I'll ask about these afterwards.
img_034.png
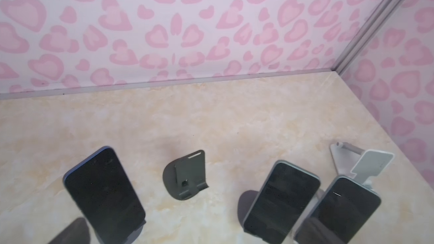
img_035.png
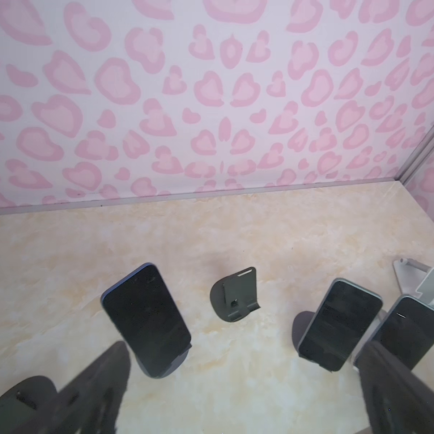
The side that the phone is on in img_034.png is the right.
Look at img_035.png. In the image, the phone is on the right.
